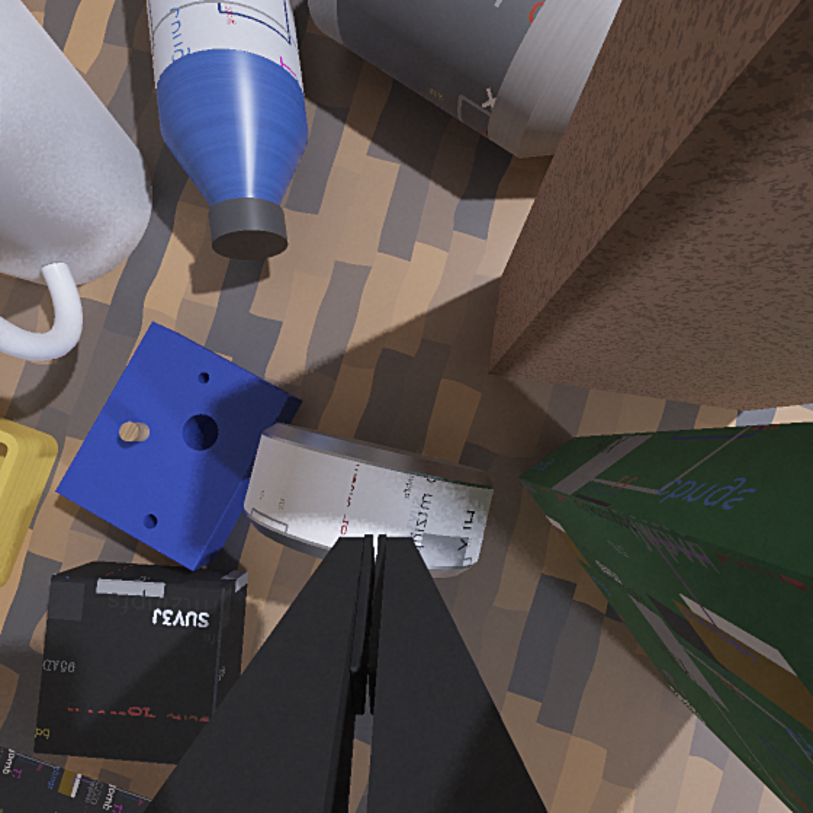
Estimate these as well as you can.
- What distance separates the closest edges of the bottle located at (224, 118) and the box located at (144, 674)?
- ~13.4 cm.
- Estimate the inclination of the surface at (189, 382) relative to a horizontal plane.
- ~0°.
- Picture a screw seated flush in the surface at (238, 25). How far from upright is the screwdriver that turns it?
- ~26°.
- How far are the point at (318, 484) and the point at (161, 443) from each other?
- ~9.8 cm.
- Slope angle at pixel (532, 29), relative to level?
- ~26°.
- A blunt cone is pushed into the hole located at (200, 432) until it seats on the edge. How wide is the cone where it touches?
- ~1.5 cm.
